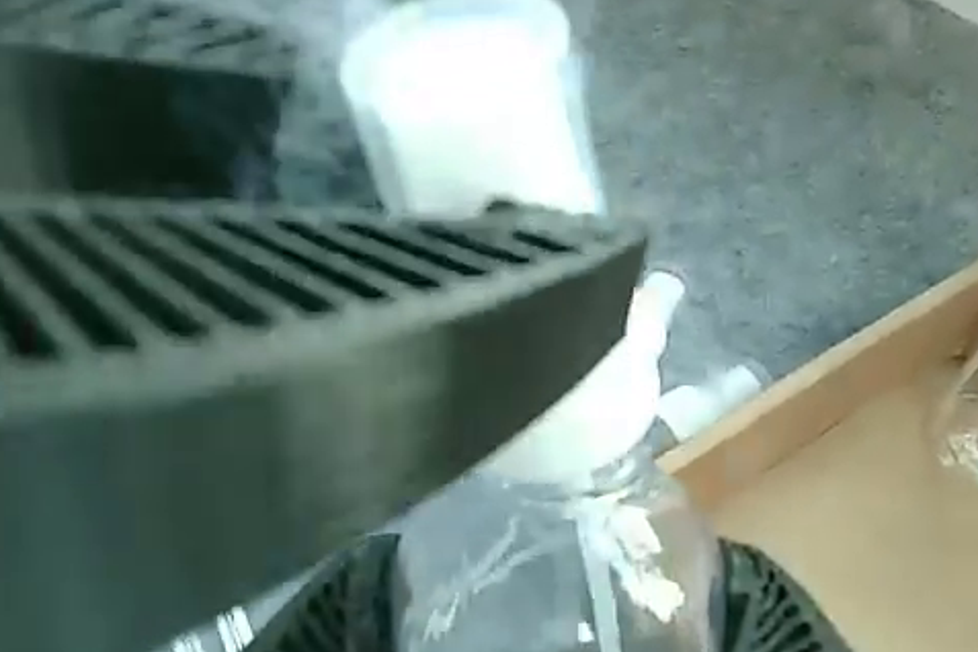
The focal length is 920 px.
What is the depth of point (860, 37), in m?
0.41
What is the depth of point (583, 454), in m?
0.09
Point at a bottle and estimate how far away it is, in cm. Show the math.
Position in the image: (558, 636)
Endpoints: (406, 585), (720, 585)
Apparent size = 720 - 406 = 314 px
Physical size ≈ 3.6 cm
Distance = focal length · physical size / apparent size = 920 · 3.6 / 314 = 10.5 cm
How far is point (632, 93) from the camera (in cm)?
37.1
